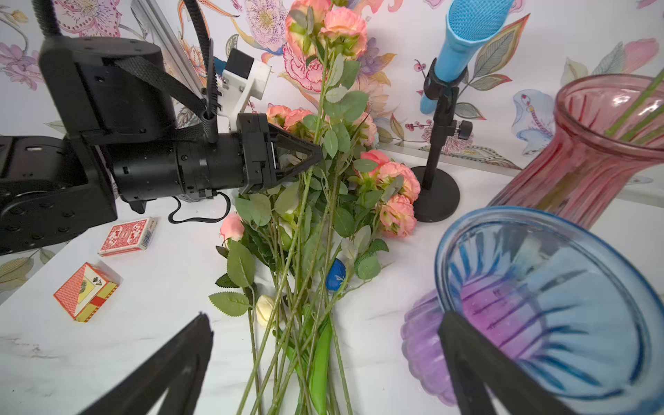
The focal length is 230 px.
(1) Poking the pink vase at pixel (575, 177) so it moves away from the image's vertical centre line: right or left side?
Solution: Left.
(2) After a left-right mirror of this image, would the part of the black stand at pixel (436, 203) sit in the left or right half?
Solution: Left.
